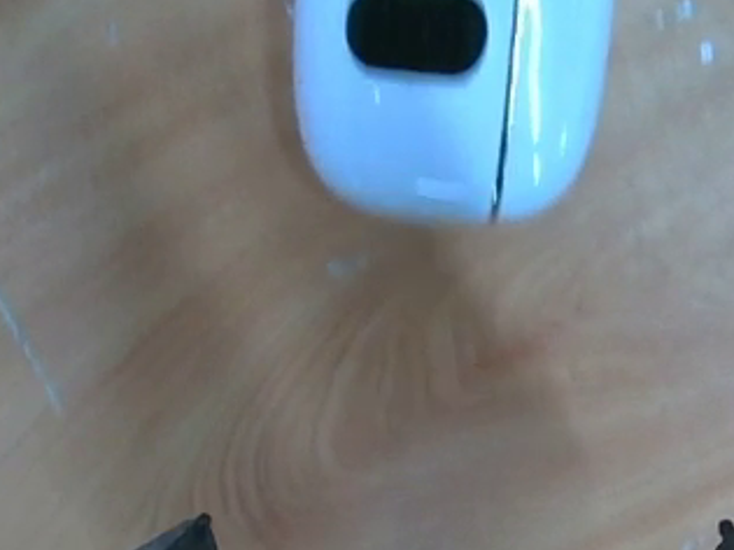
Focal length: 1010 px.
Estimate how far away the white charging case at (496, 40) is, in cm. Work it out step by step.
Physical size ≈ 4.4 cm
Endpoints: (294, 40), (609, 40)
Size in pixels = 609 - 294 = 315 px
Distance from the camera = focal length × physical size / size in pixels = 1010 × 4.4 / 315 = 14.1 cm
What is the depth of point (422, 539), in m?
0.19
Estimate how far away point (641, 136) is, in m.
0.17
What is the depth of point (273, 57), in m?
0.16
